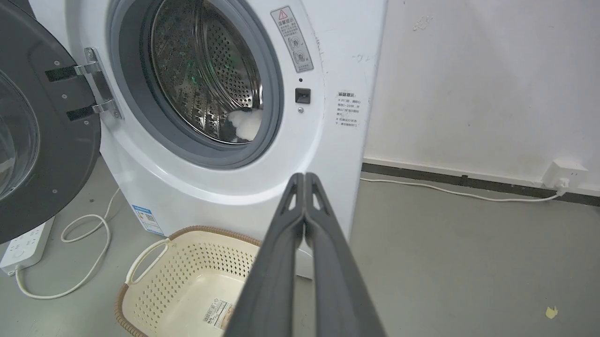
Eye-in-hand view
distance from camera to the spot at pixel [507, 65]:
640 millimeters
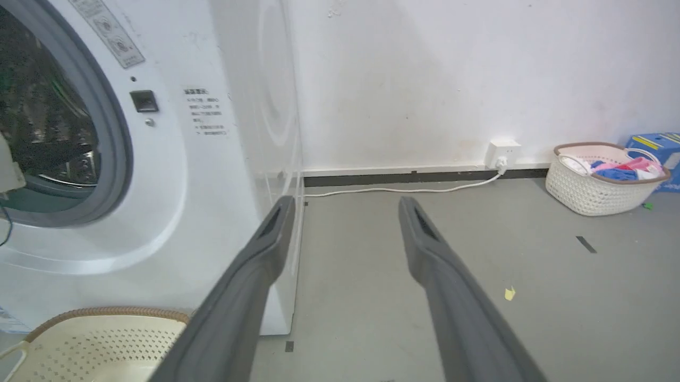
distance from camera to the spot at pixel [157, 303]:
422 millimeters
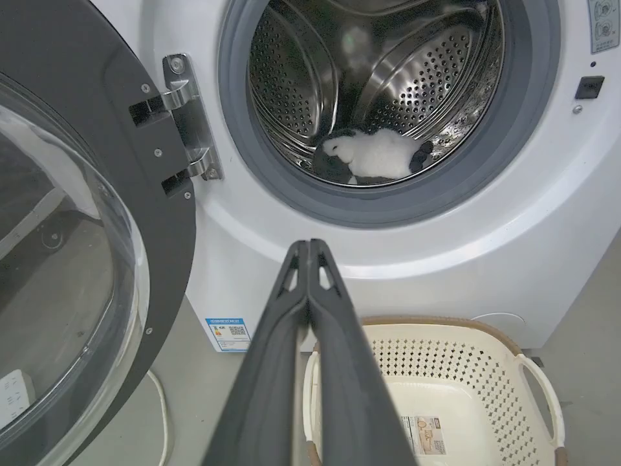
distance from camera to the spot at pixel [70, 422]:
237 millimeters
